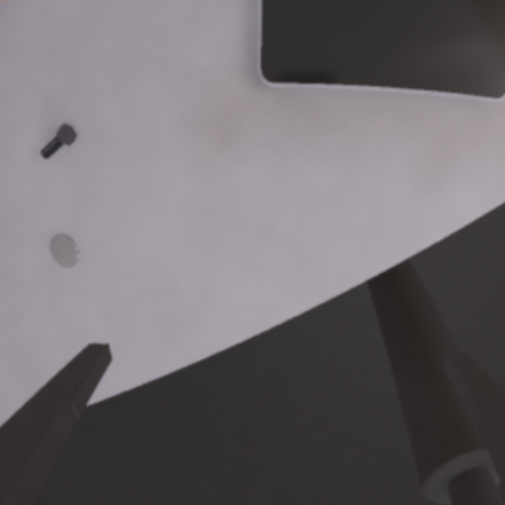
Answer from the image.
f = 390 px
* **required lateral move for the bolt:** left
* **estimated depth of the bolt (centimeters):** 21
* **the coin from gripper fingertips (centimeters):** 20
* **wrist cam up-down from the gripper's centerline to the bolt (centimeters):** 6 up
